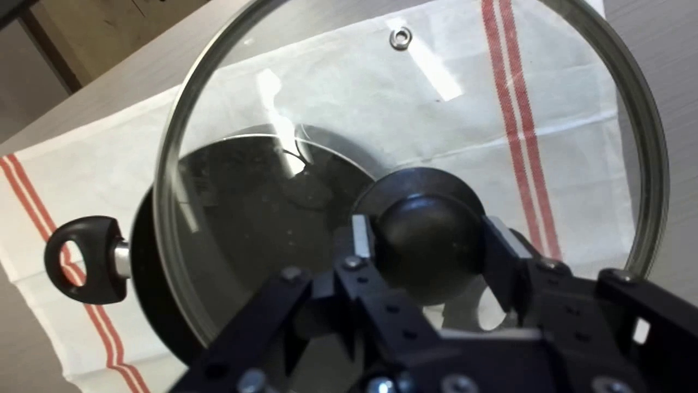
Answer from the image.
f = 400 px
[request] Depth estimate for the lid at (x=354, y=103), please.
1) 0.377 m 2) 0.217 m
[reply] 1
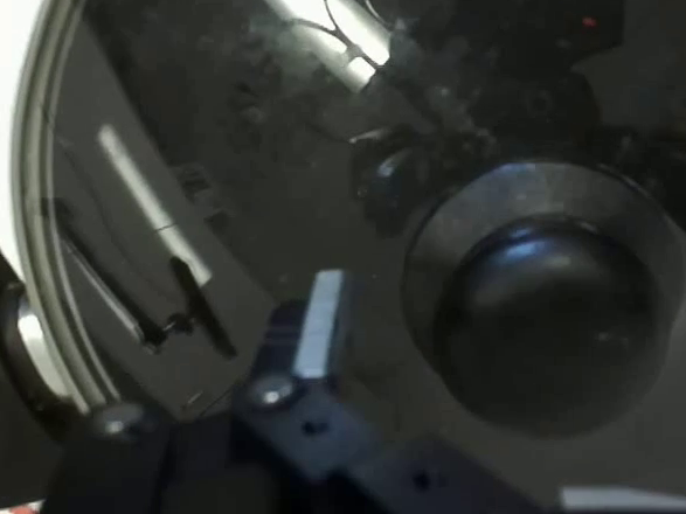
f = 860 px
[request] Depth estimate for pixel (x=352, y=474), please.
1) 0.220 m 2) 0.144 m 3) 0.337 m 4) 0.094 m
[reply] 4
